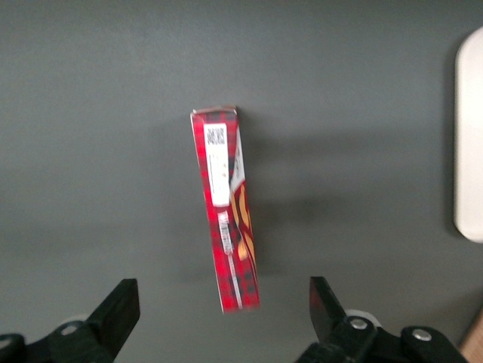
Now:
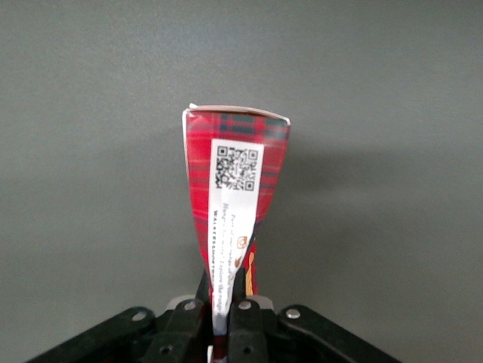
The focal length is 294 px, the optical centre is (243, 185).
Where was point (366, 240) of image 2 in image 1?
[324, 182]
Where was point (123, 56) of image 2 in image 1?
[162, 65]
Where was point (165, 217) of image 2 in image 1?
[191, 170]
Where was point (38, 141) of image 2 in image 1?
[107, 122]
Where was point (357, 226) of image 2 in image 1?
[317, 173]
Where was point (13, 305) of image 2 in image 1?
[93, 232]
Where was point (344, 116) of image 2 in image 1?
[306, 101]
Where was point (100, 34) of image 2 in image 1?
[147, 51]
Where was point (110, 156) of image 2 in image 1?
[155, 131]
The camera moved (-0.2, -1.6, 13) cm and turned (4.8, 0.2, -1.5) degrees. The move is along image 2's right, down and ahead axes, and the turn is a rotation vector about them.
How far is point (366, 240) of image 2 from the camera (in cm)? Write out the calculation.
In image 1: (324, 182)
Lens distortion: small
Without the rotation = (324, 182) rotated by (-4.8, -0.2, 1.5) degrees = (323, 209)
Shift in x = 323 - 366 = -43 px
Pixels from centre = 323 - 243 = 80 px
Depth = (focal length * move right - pixels from centre * move ahead) / shift = (294 * (-0.2) - 80 * 13) / (-43) = (-58.8 - 1040) / (-43) = -1098.8 / (-43) = 25.6 cm
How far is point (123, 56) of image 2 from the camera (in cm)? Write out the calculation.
In image 1: (162, 65)
Lens distortion: small
Without the rotation = (162, 65) rotated by (-4.8, -0.2, 1.5) degrees = (166, 91)
Shift in x = 166 - 123 = 43 px
Pixels from centre = 166 - 243 = -77 px
Depth = (focal length * move right - pixels from centre * move ahead) / shift = (294 * (-0.2) - (-77) * 13) / 43 = (-58.8 - (-1001)) / 43 = 942.2 / 43 = 21.9 cm
